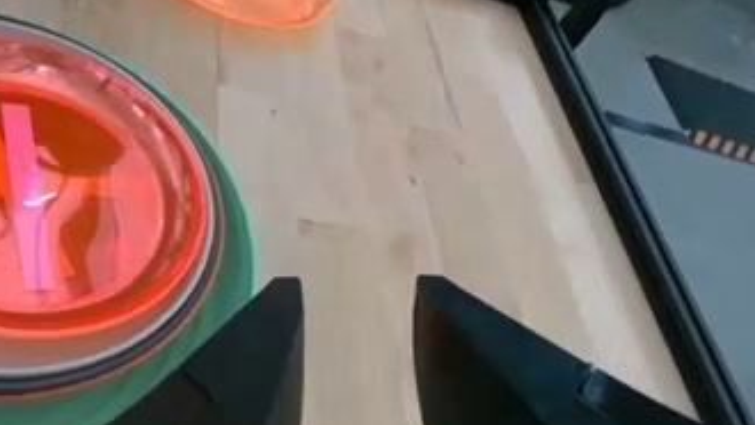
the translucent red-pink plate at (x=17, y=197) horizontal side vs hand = left
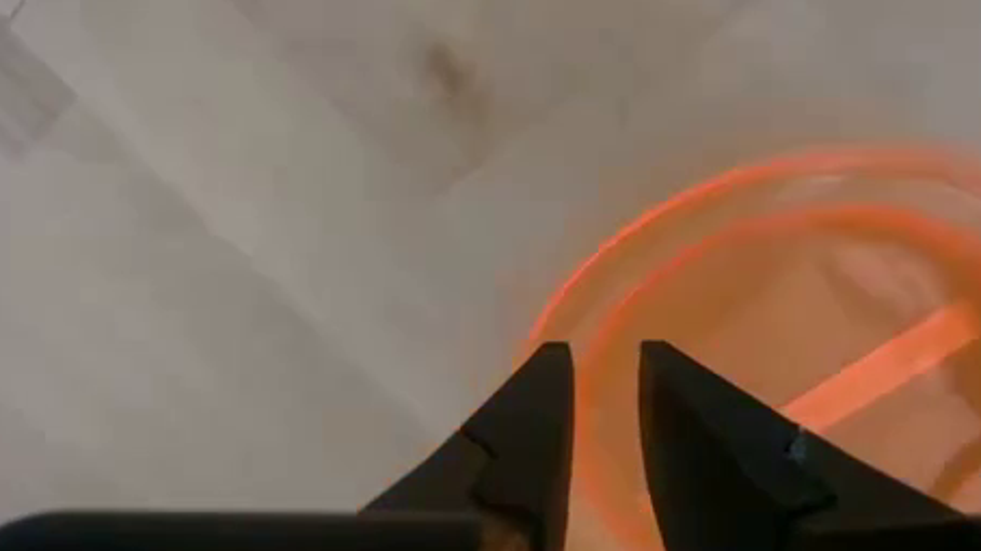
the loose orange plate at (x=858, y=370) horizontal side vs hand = right
